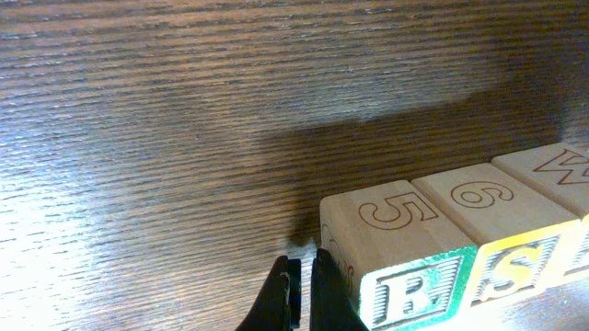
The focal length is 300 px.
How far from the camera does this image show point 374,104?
0.266ft

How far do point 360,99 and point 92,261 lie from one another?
0.286 feet

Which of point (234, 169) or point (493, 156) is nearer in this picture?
point (234, 169)

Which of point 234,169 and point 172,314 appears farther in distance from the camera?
point 172,314

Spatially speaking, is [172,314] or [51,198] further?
[172,314]

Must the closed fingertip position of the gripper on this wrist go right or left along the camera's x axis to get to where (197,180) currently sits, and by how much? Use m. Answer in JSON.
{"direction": "left", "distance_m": 0.025}

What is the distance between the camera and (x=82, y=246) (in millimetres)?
81

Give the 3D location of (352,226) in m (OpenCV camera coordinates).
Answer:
(0.015, 0.016, 0.080)

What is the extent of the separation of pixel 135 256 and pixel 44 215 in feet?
0.081

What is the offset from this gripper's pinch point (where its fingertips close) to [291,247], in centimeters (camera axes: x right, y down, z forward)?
(0.0, -0.7, 0.4)

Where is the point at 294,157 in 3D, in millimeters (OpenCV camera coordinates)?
(0, -2, 83)

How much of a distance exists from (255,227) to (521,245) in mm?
71

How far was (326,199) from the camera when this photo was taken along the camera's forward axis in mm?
91

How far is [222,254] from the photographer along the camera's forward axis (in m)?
0.093

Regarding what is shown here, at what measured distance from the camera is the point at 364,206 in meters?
0.086

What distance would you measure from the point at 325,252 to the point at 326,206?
1.4 centimetres

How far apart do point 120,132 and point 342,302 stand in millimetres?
63

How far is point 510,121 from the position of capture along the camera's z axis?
9.5cm

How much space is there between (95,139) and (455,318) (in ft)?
0.346

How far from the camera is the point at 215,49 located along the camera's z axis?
66 millimetres

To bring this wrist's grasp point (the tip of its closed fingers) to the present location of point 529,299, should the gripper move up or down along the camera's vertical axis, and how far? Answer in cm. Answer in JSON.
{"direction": "down", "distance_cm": 3.8}

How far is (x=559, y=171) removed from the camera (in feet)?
0.294

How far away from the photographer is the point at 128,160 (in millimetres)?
73

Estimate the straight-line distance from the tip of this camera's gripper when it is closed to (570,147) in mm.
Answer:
103

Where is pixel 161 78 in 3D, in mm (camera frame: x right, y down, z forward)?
(-29, -19, 66)
